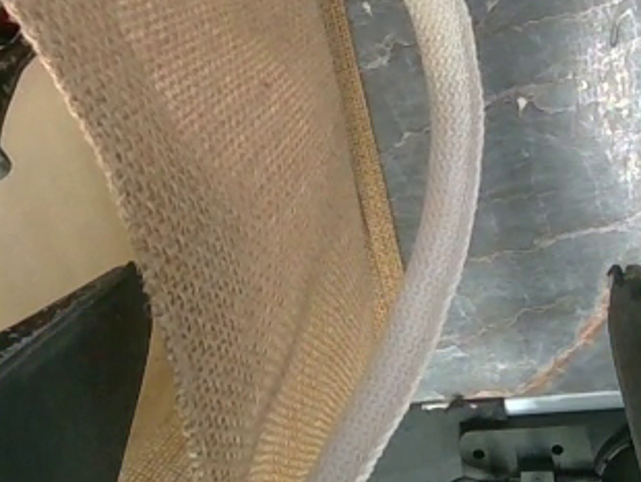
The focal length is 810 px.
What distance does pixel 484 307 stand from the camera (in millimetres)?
390

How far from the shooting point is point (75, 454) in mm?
119

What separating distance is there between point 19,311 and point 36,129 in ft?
0.257

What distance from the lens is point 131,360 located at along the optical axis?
0.466ft

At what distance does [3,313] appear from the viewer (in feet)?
1.129

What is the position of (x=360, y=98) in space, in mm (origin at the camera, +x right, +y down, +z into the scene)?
(18, -64, 361)

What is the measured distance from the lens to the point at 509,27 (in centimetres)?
33.3

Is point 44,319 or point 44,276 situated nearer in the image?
point 44,319

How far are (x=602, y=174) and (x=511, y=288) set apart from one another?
70mm

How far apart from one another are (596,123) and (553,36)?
0.043 meters

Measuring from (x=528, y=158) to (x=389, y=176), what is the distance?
2.52 inches

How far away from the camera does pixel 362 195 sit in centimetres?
37.8

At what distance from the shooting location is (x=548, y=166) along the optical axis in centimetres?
35.3

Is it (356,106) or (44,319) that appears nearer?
(44,319)

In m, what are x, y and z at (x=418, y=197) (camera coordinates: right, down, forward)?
(0.046, -0.020, 0.374)

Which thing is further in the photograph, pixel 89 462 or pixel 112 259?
pixel 112 259

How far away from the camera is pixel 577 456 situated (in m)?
0.402
